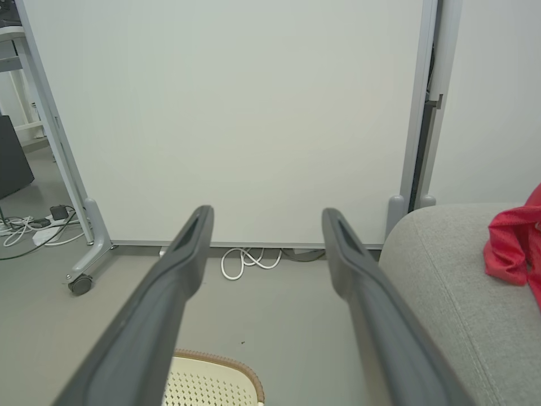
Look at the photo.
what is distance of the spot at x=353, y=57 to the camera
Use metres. 0.622 metres or so.
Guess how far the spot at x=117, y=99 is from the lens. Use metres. Maybe 0.736 metres.
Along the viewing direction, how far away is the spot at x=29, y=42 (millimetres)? About 693 millimetres.
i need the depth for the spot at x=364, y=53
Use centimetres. Its depth is about 61.5 centimetres.
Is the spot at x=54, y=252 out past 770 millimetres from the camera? yes
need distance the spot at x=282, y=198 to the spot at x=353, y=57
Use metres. That's roughly 0.400 metres.
